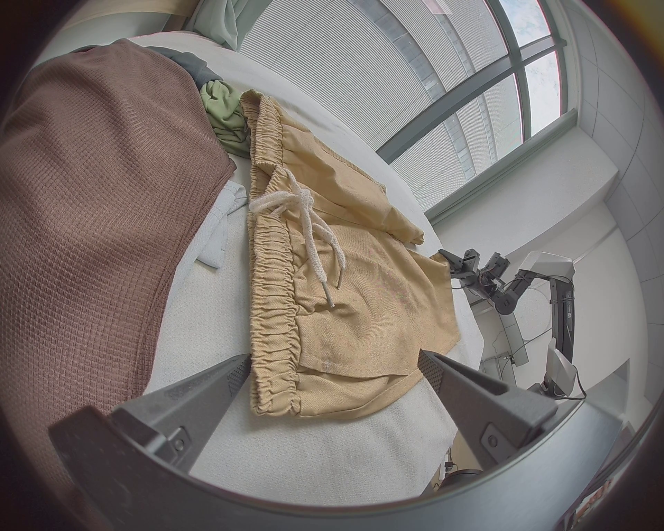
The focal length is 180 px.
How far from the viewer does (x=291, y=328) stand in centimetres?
10.9

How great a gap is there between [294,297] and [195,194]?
97 mm

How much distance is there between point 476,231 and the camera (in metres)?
1.627

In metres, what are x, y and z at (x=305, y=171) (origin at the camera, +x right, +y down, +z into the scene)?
(-0.028, -0.101, 0.177)

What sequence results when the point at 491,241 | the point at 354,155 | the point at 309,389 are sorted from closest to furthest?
the point at 309,389
the point at 354,155
the point at 491,241

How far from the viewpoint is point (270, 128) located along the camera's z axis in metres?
0.155

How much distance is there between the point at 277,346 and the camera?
0.098m

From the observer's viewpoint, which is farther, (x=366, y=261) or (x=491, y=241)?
(x=491, y=241)

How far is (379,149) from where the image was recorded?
4.289 ft

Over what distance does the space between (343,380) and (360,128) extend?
58.58 inches

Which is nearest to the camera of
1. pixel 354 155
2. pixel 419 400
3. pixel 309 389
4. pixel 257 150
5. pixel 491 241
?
pixel 309 389

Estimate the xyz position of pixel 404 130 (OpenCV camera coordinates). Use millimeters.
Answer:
(582, -1087, 1164)

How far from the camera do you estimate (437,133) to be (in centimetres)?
111.9

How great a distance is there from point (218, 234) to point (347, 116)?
135.0 centimetres

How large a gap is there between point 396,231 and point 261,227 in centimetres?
27.0

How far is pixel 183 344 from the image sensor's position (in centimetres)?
7.5

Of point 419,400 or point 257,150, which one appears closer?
point 257,150

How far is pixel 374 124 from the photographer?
109.9 cm

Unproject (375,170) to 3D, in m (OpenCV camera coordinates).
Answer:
(0.176, -0.384, 0.656)

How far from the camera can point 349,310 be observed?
0.165m

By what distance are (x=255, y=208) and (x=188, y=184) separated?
52mm

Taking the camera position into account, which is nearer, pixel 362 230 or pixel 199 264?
pixel 199 264

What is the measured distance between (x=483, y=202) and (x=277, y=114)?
2302 mm
